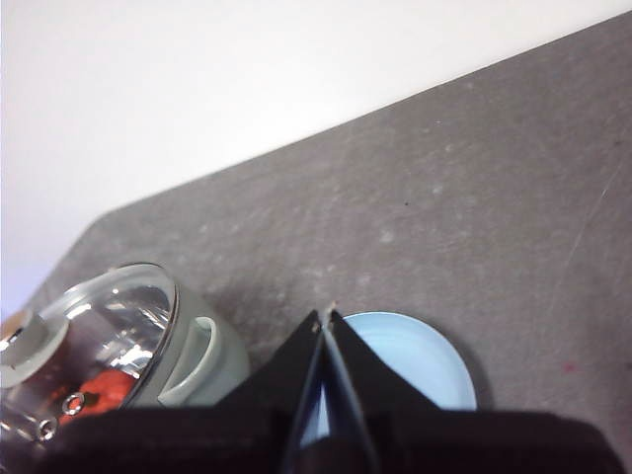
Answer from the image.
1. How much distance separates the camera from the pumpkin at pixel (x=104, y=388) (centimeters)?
Roughly 38.8 cm.
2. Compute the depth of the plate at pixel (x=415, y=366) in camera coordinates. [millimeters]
380 mm.
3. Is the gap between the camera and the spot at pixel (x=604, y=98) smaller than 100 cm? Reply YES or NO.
YES
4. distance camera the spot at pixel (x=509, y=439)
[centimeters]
About 5.4 cm from the camera.
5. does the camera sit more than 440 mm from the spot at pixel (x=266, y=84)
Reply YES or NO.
YES
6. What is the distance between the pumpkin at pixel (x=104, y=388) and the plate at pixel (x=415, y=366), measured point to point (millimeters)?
Just about 269 mm.
